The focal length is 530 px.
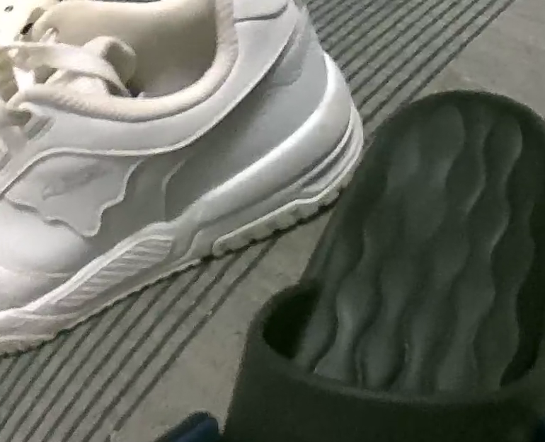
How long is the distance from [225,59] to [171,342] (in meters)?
0.12

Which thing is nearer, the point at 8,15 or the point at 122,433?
the point at 122,433

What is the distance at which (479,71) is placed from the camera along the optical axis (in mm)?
258

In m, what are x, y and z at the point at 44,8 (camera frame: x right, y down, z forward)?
(-0.184, -0.170, 0.363)

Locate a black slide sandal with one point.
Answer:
(435, 225)

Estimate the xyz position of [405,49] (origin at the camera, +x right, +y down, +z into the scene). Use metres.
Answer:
(0.070, -0.099, 0.280)

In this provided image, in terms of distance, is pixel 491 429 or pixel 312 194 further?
pixel 312 194

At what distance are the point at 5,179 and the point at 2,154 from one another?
0.037 ft

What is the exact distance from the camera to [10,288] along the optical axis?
229mm

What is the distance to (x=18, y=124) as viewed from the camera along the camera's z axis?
0.654 ft

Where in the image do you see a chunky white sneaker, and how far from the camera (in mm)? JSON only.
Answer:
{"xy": [124, 183], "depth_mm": 214}

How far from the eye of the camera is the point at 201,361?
213mm

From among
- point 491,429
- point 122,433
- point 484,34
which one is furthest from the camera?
point 484,34

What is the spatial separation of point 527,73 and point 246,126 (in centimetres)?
15.3

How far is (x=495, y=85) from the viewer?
25.0 cm

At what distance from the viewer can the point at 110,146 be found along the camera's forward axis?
0.663ft

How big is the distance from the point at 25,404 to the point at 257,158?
161 millimetres

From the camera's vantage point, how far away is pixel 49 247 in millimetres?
224

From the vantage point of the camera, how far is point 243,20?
191 mm
